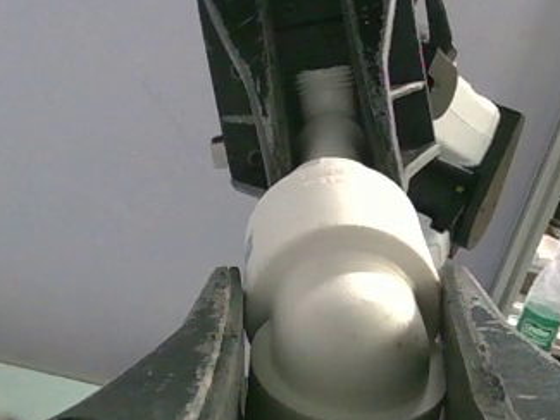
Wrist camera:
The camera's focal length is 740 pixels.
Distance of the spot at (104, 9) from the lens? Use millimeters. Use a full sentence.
The spot at (104, 9) lies at roughly 769 millimeters from the camera.
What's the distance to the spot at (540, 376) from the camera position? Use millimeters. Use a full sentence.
From the viewpoint of this photo, the spot at (540, 376) is 88 millimeters away.
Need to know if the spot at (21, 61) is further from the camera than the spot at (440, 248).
Yes.
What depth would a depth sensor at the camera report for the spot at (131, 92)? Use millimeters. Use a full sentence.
The distance between the lens and the spot at (131, 92) is 794 millimeters.
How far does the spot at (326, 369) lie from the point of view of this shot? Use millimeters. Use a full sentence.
From the lens, the spot at (326, 369) is about 114 millimeters away.
